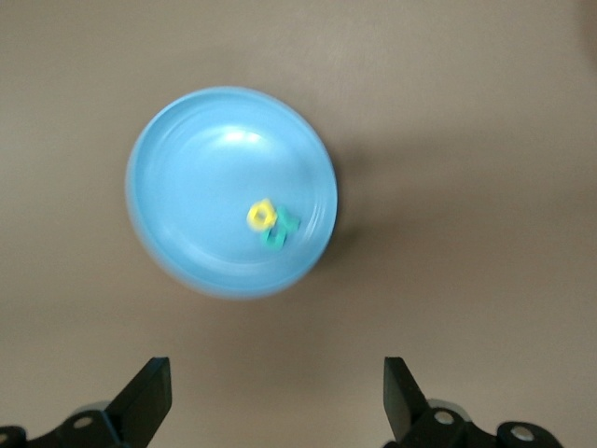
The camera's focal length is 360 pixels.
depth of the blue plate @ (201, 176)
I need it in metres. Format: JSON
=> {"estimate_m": 0.350}
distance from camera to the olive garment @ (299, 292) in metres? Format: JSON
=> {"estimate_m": null}
